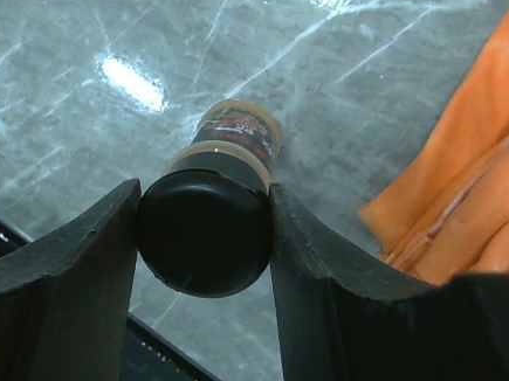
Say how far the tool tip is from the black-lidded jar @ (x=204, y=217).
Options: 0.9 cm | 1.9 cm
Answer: 1.9 cm
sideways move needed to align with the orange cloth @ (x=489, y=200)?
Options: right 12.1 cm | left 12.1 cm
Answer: right 12.1 cm
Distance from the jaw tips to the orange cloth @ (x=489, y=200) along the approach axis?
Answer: 2.4 cm
